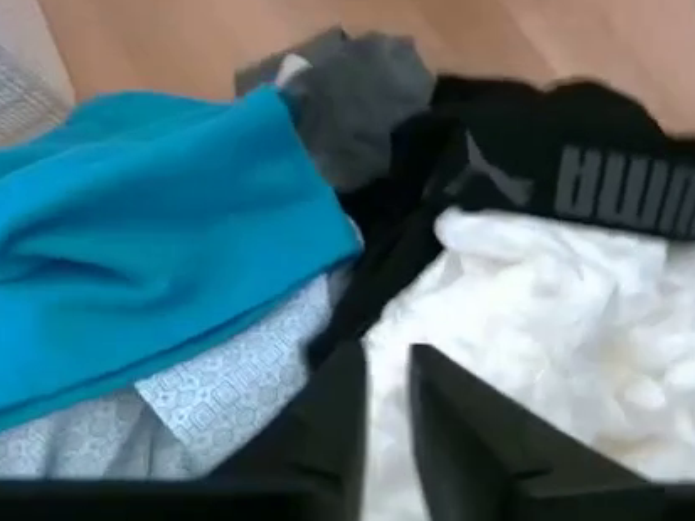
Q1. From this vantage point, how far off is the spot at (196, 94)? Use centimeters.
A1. 39.6 centimeters.

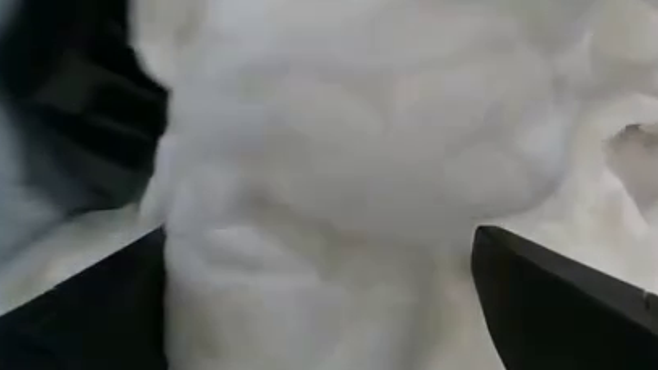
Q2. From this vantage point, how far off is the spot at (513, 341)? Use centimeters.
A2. 9.6 centimeters.

